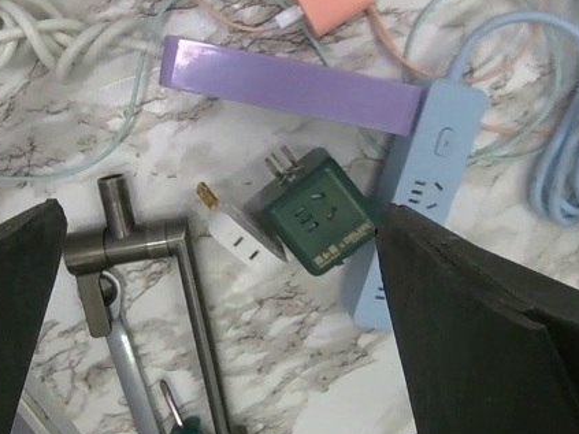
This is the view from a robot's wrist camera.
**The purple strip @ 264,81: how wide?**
1.2 inches

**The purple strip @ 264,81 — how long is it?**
6.1 inches

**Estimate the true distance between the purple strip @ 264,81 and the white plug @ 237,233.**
3.6 inches

